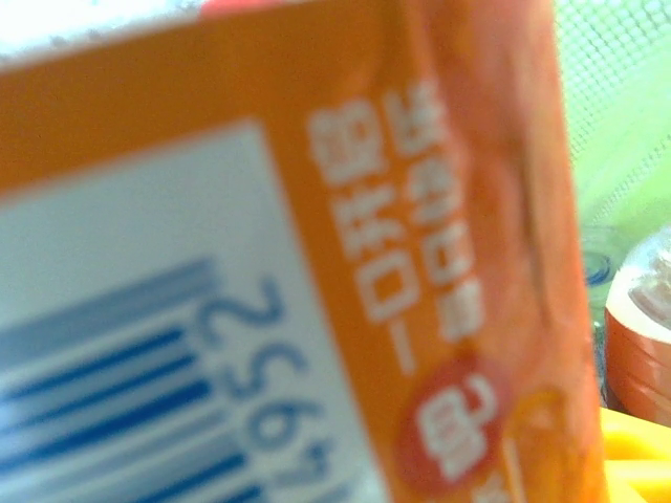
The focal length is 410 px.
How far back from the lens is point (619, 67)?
Estimated at 36.5 cm.
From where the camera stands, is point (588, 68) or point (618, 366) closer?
Point (618, 366) is nearer.
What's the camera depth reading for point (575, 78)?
Roughly 37.9 cm from the viewpoint.
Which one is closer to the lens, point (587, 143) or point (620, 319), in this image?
It's point (620, 319).
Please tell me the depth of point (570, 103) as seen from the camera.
About 37.4 cm from the camera.
